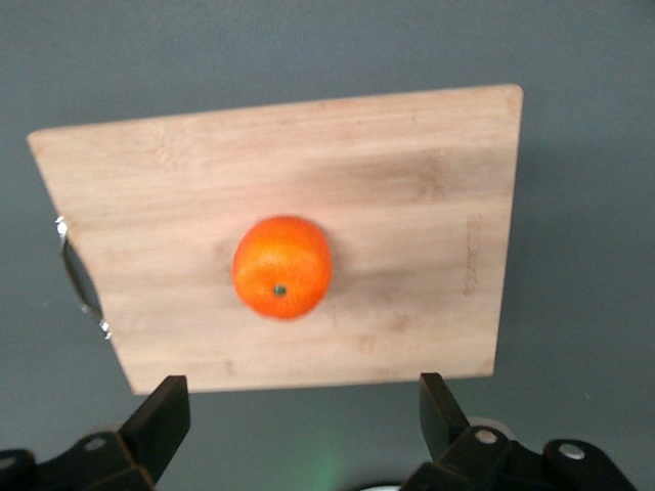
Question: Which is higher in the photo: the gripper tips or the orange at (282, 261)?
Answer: the orange at (282, 261)

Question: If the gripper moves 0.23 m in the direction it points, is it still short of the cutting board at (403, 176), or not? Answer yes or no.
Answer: no

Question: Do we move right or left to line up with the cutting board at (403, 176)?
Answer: right

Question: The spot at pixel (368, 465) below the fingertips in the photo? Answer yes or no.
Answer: yes

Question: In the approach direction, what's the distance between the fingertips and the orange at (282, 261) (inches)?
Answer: 3.5 in

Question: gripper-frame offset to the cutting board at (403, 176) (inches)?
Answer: 2.4 in right, 4.1 in up, 4.7 in forward

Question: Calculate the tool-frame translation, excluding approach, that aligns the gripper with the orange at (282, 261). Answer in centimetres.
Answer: 1.9 cm left, 4.8 cm up

